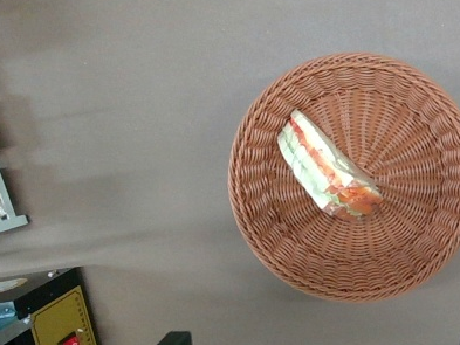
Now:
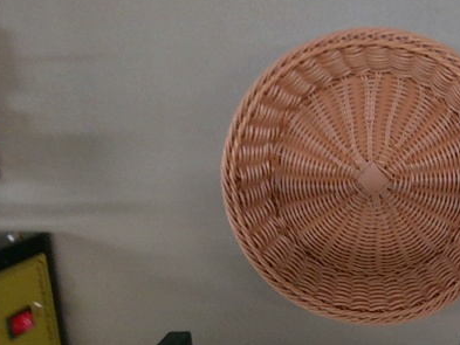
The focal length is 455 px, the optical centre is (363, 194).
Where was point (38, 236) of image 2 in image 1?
[71, 271]
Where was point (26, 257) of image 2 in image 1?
[65, 291]
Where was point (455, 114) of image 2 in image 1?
[417, 114]
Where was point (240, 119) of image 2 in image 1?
[239, 143]
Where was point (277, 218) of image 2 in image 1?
[280, 223]
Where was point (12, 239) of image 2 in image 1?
[51, 275]
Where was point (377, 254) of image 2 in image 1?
[369, 241]
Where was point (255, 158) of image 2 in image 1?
[255, 175]
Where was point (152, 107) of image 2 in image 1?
[159, 144]
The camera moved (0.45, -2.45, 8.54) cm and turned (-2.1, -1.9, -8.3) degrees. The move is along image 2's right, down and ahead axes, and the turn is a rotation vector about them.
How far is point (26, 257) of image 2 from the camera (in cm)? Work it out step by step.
Same point in image 1: (65, 291)
Lens distortion: small
Corrected for the turn = (65, 291) rotated by (2.1, 1.9, 8.3) degrees = (78, 230)
Parallax in x = 78 − 26 = 52 px
Pixels from centre = 78 − 363 = -285 px
Depth = (focal length × move right − pixels from centre × move ahead) / parallax = (455 × 0.45 − (-285) × 8.54) / 52 = (204.75 − (-2433.9)) / 52 = 2638.65 / 52 = 50.7 cm
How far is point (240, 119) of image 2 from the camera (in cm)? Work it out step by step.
Same point in image 1: (239, 143)
Lens distortion: small
Corrected for the turn = (239, 143) rotated by (2.1, 1.9, 8.3) degrees = (264, 110)
Parallax in x = 264 − 240 = 24 px
Pixels from centre = 264 − 363 = -99 px
Depth = (focal length × move right − pixels from centre × move ahead) / parallax = (455 × 0.45 − (-99) × 8.54) / 24 = (204.75 − (-845.46)) / 24 = 1050.21 / 24 = 43.8 cm
